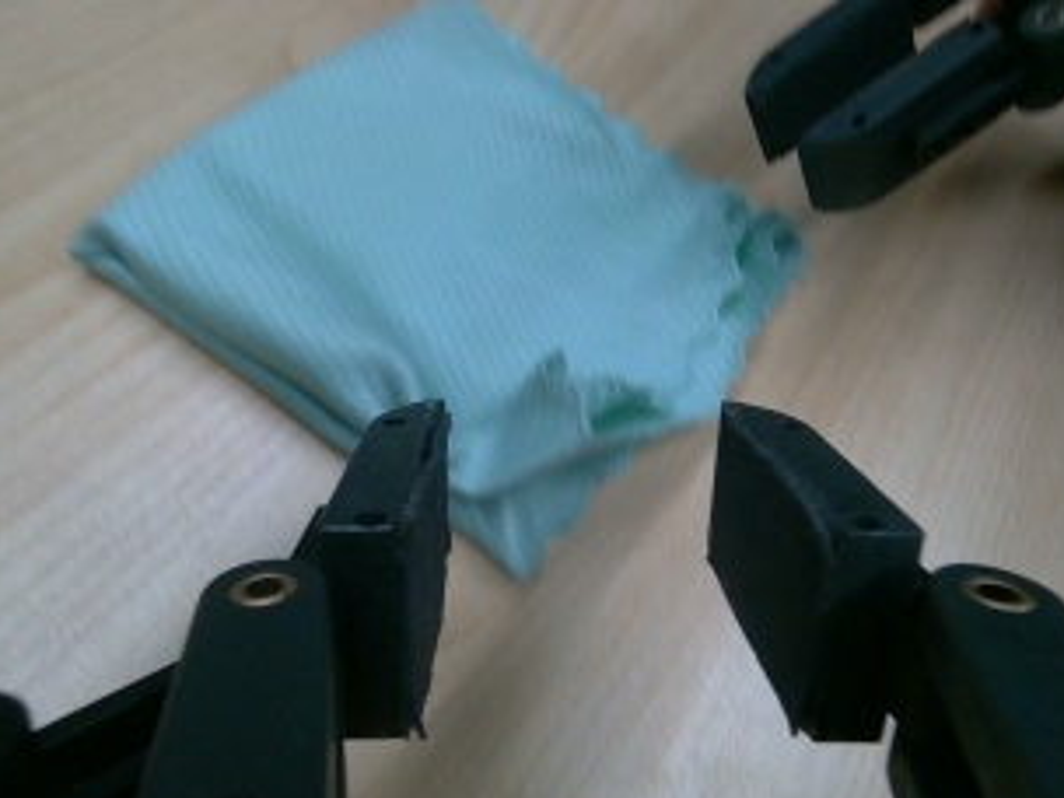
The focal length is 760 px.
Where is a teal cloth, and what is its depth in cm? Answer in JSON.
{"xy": [421, 236], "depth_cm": 18.1}
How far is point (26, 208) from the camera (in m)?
0.166
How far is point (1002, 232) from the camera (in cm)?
22.4
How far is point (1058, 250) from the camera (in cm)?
22.5
